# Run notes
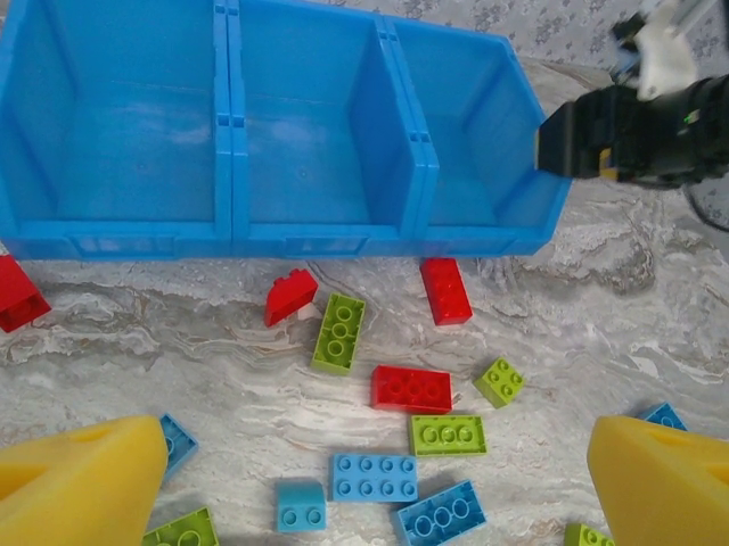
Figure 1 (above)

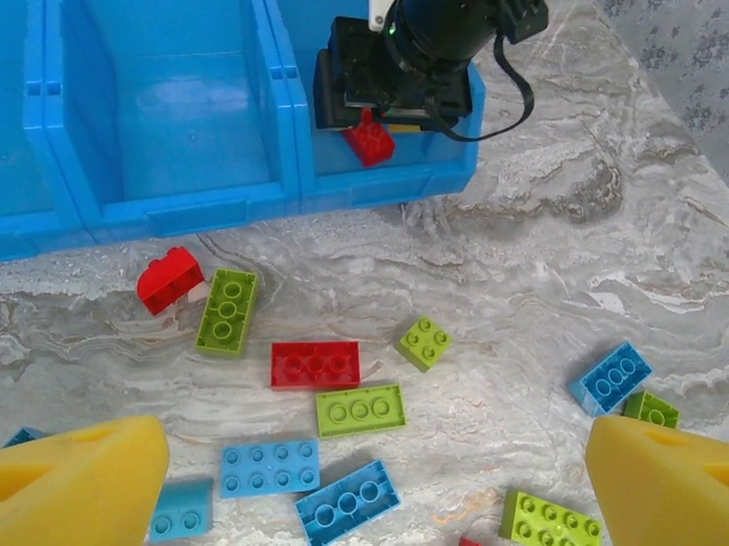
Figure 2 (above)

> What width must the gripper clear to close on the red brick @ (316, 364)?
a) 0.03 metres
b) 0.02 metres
a)
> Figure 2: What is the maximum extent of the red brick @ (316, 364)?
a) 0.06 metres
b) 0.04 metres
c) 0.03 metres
a)
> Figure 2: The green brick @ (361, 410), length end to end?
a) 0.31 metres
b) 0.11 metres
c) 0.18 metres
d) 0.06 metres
d)
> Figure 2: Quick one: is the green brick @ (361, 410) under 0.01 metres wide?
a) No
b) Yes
a)
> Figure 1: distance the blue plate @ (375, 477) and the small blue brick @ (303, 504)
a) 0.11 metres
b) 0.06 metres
b)
